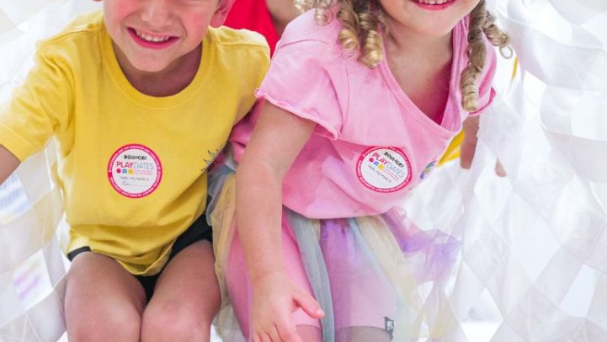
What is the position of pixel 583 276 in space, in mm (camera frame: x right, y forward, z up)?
(401, 1401, -151)

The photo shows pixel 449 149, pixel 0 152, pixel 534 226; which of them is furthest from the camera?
pixel 449 149

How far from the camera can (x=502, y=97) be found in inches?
55.8

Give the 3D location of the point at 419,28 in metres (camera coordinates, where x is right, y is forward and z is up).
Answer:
(0.14, 1.17, 0.17)

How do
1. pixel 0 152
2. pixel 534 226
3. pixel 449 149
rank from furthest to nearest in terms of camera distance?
1. pixel 449 149
2. pixel 534 226
3. pixel 0 152

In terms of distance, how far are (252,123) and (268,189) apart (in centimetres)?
20

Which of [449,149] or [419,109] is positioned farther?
[449,149]

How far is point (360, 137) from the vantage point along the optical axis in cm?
120

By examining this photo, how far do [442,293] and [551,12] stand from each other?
42cm

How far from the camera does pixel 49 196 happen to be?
135 cm

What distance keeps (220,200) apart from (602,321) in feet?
1.66

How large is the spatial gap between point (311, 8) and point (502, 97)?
13.4 inches

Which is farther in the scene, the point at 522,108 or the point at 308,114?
the point at 522,108

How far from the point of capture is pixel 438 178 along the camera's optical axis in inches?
61.3

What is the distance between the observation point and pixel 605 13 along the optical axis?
117 centimetres

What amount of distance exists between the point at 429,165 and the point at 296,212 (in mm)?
194

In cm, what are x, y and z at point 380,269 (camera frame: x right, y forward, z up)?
(10, 127, -13)

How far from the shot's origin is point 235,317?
49.3 inches

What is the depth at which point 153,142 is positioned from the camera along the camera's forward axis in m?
1.25

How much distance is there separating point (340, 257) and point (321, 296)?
0.07 metres

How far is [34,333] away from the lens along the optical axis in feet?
4.20

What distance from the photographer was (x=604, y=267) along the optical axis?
1185 mm
